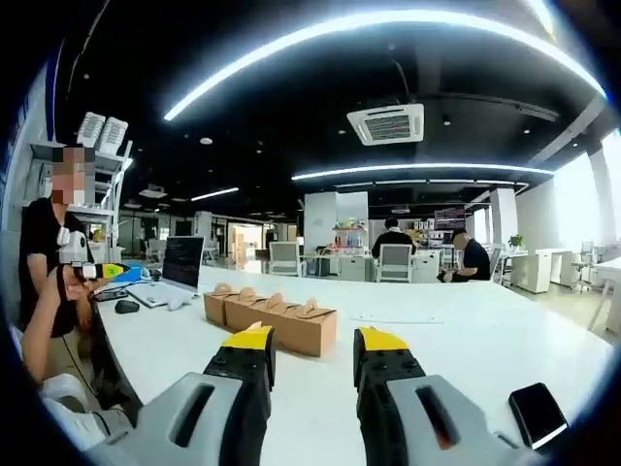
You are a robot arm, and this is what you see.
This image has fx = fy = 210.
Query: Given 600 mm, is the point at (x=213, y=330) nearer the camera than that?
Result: yes
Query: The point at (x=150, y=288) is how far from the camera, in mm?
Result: about 690 mm
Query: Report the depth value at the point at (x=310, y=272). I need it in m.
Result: about 4.753 m
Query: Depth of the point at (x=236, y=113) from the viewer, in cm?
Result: about 236.5 cm
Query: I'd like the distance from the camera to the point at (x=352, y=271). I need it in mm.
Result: about 3280 mm
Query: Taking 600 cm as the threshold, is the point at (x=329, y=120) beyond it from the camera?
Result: no
